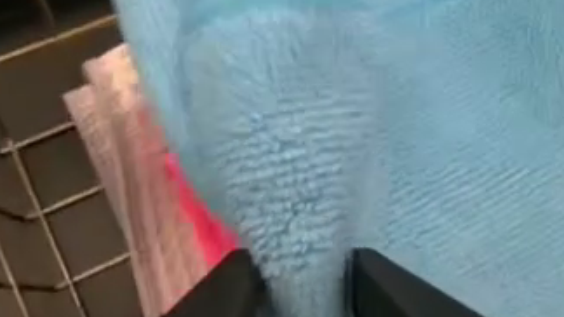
1. Which is the more distant of the point at column 310, row 103 and the point at column 18, row 86?
point at column 18, row 86
2. Which one is closer to the lens, the point at column 484, row 60 or the point at column 295, row 114, in this image?
point at column 295, row 114
3. Tell me the distance from the viewpoint to the point at column 249, row 129. Report lengths in cm. Number only.
10.5
4. Less than 50 centimetres between the lens and the point at column 18, row 119? Reply YES or NO.
YES
